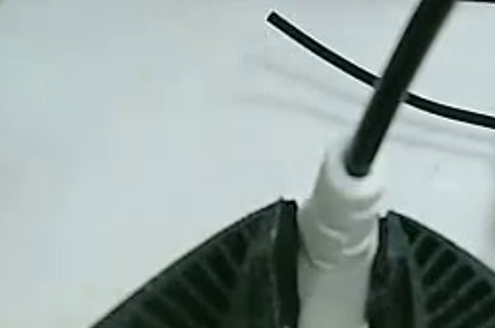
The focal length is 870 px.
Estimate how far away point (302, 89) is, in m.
0.420
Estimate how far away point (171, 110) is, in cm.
41.2
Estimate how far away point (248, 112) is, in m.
0.407
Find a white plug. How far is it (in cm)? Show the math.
Position in the image: (337, 313)
Endpoints: (298, 251), (375, 254)
Apparent size = sqrt((375 - 298)**2 + (254 - 251)**2) = 77 px
True size ~ 1.1 cm
Distance = focal length * true size / apparent size = 870 * 1.1 / 77 = 12.4 cm
